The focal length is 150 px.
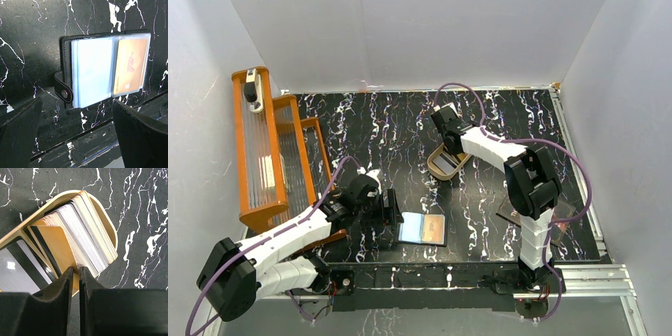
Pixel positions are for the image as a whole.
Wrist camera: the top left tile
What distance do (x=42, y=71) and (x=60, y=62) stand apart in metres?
0.026

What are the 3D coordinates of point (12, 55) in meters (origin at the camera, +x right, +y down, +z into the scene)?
(-0.078, -0.030, 0.153)

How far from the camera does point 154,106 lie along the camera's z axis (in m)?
0.353

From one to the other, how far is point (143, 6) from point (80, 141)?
0.245 metres

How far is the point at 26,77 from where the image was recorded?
0.557ft

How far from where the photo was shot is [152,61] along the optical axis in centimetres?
28.0

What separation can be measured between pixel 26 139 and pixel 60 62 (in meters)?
0.104

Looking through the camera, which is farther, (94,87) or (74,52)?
(94,87)

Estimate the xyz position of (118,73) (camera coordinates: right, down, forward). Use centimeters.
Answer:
(5.3, -1.7, 22.6)

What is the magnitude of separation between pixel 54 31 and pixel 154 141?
148mm

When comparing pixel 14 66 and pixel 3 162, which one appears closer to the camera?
pixel 3 162

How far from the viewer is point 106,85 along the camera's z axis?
0.225 m

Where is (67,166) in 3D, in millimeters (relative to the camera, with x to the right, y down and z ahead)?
(-31, 152, 269)

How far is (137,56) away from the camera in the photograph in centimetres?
23.2

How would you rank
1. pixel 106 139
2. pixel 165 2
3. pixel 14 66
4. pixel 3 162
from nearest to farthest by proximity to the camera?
pixel 3 162, pixel 14 66, pixel 165 2, pixel 106 139

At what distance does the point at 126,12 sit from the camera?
208mm

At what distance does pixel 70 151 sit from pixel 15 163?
0.609 ft

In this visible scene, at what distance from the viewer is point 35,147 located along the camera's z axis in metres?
0.213

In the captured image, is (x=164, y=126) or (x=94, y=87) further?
(x=94, y=87)

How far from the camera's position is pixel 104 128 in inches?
11.21

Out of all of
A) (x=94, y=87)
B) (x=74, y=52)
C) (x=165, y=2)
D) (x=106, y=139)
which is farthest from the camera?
(x=106, y=139)

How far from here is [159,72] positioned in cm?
30.6

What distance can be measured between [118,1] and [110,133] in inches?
9.36
